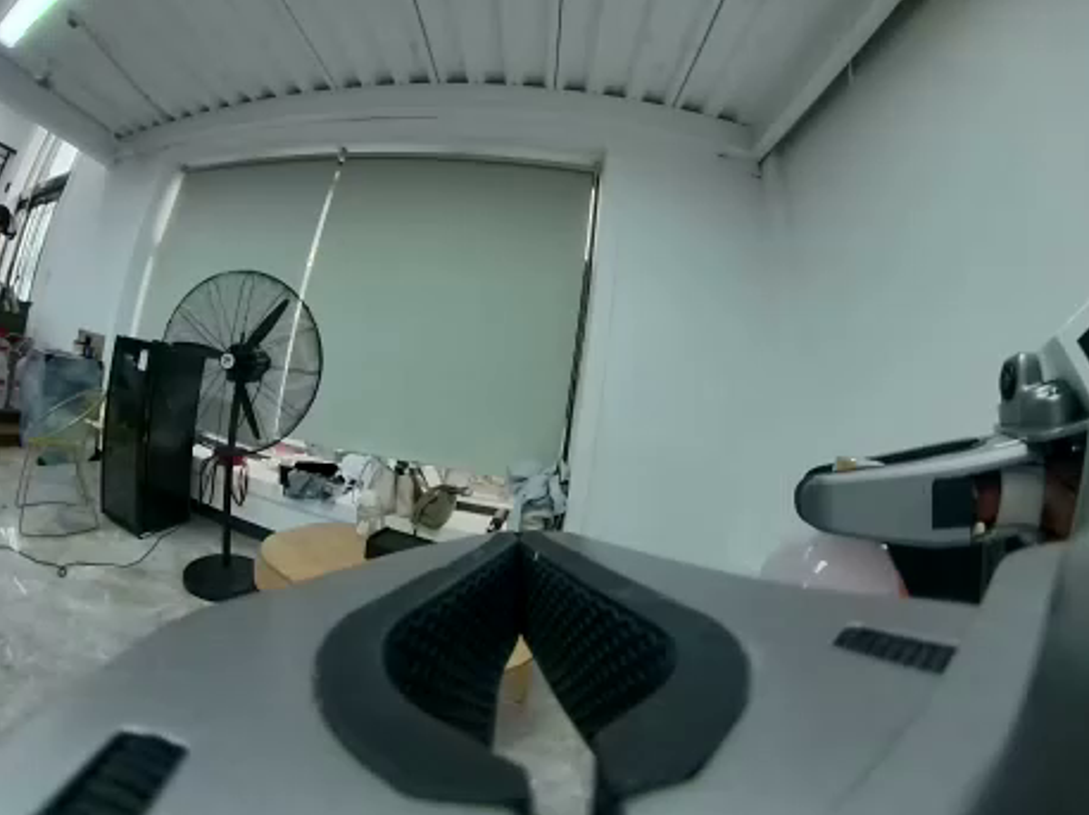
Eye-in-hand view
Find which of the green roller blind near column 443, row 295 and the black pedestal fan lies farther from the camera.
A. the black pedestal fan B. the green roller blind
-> B
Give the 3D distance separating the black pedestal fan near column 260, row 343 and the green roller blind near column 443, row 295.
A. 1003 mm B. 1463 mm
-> A
